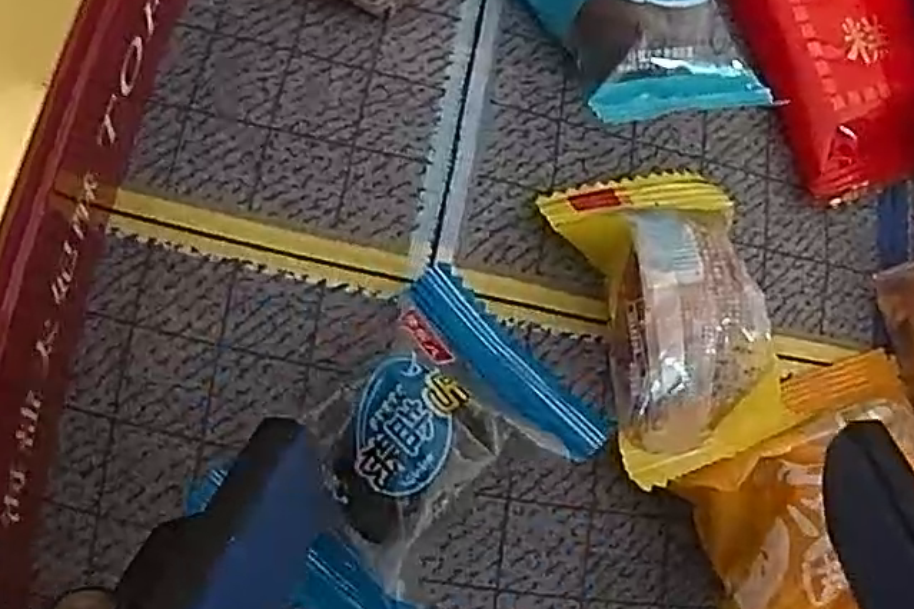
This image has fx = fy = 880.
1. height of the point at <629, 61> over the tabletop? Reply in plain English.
Its height is 2.5cm.
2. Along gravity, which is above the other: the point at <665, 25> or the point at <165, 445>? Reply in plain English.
The point at <665, 25> is higher.
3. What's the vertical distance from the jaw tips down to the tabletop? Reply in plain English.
The tips are 4.0cm up.
